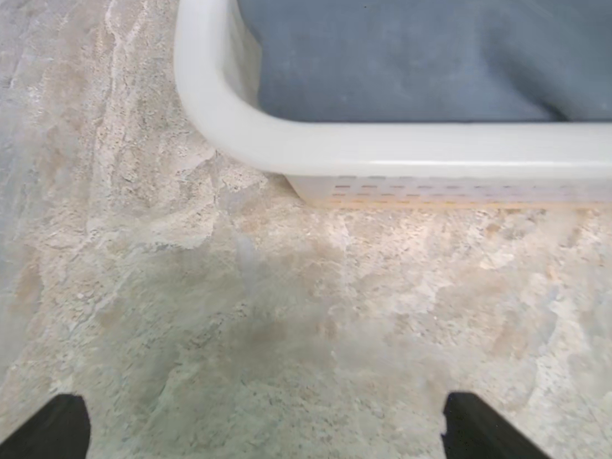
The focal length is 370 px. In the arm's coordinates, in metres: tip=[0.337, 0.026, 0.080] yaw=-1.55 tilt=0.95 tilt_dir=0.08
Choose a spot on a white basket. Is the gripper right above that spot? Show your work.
White basket: at (404, 165)
Spot straight below the gripper: (277, 405)
Offset right in the image ≈ 0.034 m
Offset up in the image ≈ 0.046 m
Image right, in the arm's axes = (cos(yaw), sin(yaw)) = (cos(-1.55), sin(-1.55)) = (0.021, -1.000)
Image up, in the arm's axes = (-sin(yaw), cos(yaw)) = (1.000, 0.021)
Move = offset right × image right + offset up × image up = 0.034 × (0.021, -1.000) + 0.046 × (1.000, 0.021) = (0.047, -0.033) m
Goal = tip + move = (0.337, 0.026) + (0.047, -0.033) = (0.384, -0.007) m
Length of the move = √(0.047² + (-0.033)²) = 0.057 m
Lined up (within 0.02 m)? 0.057 ≥ 0.02, so no
